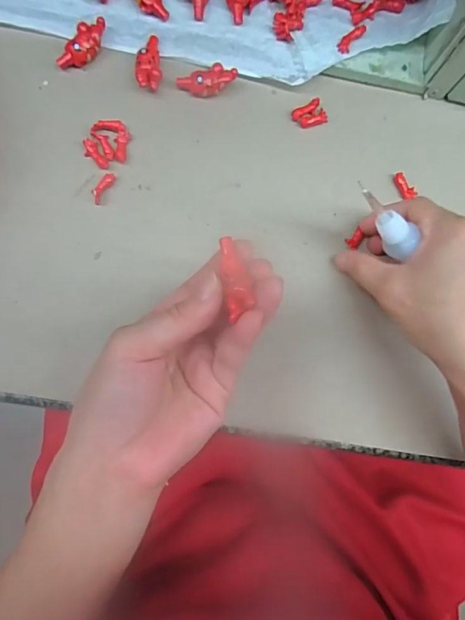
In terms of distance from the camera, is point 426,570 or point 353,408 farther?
point 426,570

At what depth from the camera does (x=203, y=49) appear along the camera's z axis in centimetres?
31.1

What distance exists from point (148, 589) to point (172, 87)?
35.9cm

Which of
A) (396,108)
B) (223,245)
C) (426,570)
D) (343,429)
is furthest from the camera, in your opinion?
(426,570)

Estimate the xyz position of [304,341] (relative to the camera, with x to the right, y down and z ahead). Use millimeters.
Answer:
(50, 22, 298)

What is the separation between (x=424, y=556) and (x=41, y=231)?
0.441m

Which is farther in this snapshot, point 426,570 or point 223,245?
point 426,570

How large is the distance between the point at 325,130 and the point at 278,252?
0.343 feet

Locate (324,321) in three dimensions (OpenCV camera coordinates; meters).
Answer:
(0.064, 0.008, 0.299)

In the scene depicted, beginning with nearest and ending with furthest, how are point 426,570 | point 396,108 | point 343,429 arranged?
point 343,429 < point 396,108 < point 426,570

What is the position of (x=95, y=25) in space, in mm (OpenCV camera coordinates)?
(-95, -196, 296)

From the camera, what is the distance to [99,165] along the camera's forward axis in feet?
0.969

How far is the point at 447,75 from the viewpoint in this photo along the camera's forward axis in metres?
0.307

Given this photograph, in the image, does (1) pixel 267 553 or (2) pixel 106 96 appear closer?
(2) pixel 106 96

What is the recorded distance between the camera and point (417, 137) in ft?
1.081

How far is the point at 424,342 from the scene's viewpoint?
0.792 ft

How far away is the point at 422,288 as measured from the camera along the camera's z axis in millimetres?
243

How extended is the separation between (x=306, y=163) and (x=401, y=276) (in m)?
0.120

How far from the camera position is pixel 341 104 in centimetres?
32.5

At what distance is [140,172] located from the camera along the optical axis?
0.985ft

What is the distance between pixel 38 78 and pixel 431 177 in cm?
29.4

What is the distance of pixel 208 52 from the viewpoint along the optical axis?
0.311m

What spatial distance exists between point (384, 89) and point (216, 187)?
15.5cm
